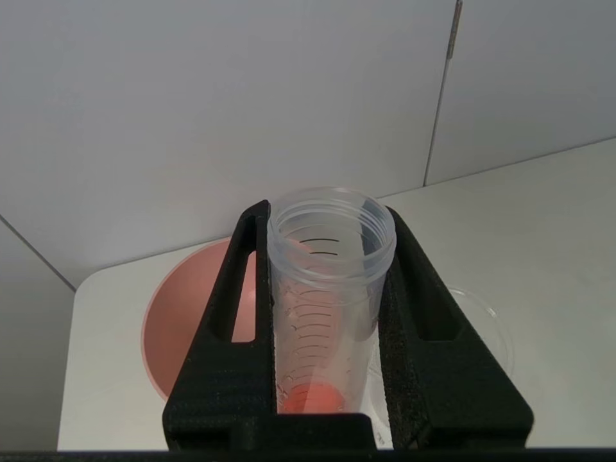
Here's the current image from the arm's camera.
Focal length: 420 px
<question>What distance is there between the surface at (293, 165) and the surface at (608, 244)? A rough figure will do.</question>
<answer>About 304 mm</answer>
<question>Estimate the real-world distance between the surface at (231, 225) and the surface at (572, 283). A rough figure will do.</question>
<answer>About 325 mm</answer>
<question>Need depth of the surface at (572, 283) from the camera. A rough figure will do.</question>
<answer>About 380 mm</answer>
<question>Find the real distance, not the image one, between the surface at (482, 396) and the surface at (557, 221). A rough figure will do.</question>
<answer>About 416 mm</answer>
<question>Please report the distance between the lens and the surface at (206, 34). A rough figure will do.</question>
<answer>About 276 mm</answer>
